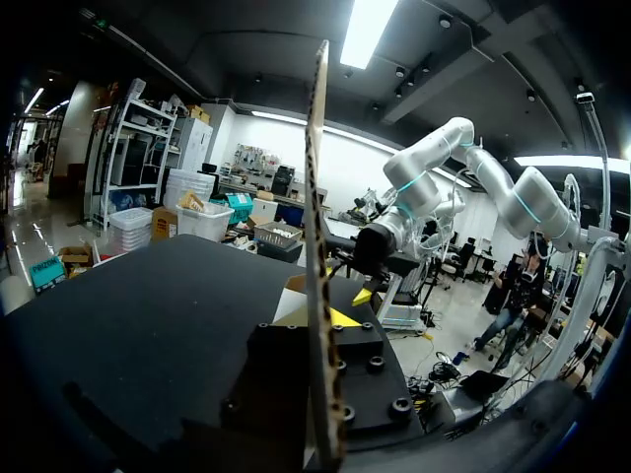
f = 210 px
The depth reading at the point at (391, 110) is 3.4 meters.
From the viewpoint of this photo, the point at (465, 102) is 2.4 meters away.
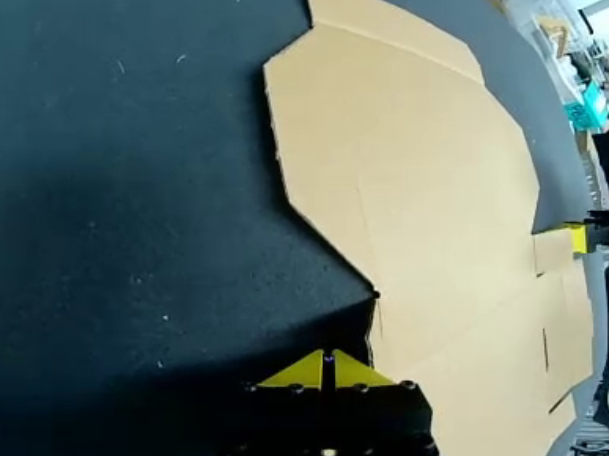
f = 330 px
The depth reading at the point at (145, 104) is 0.1 meters.
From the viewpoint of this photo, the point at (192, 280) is 0.1 meters away.
